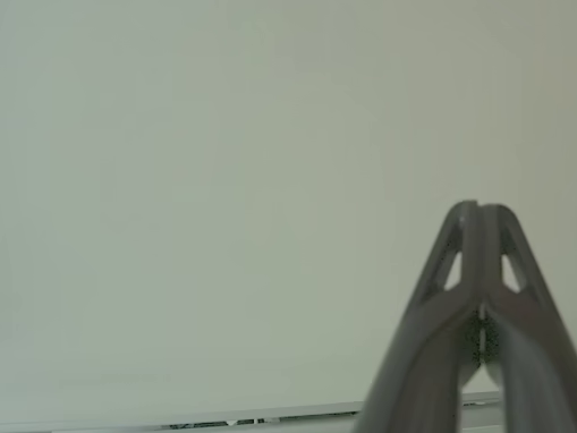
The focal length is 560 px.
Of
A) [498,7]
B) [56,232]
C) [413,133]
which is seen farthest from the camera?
[56,232]

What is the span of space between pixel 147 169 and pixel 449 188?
41.0 centimetres

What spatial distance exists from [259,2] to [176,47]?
0.375 ft

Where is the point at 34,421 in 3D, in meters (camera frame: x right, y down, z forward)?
(-0.426, 0.355, 1.132)

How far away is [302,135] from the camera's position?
0.784 metres

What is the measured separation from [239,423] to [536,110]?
774 mm

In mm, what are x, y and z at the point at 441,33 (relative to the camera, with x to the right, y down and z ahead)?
(189, -236, 691)

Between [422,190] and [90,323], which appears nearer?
[422,190]

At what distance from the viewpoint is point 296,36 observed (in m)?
0.718

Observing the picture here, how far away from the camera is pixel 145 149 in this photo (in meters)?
0.817

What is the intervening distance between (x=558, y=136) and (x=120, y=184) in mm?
607

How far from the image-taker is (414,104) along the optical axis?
74.4 centimetres

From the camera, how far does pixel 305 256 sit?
2.914 ft

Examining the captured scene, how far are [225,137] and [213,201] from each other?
100 mm

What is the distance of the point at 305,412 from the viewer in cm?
108.0

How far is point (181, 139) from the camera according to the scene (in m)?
0.805

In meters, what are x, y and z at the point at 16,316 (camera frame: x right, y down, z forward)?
(-0.397, 0.151, 0.998)

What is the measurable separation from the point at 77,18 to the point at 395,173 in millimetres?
420

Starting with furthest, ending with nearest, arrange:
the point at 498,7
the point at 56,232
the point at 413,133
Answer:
the point at 56,232
the point at 413,133
the point at 498,7

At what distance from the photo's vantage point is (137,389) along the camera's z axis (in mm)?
1072

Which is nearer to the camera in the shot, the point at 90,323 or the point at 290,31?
the point at 290,31

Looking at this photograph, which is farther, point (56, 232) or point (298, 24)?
point (56, 232)

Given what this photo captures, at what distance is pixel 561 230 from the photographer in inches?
32.35
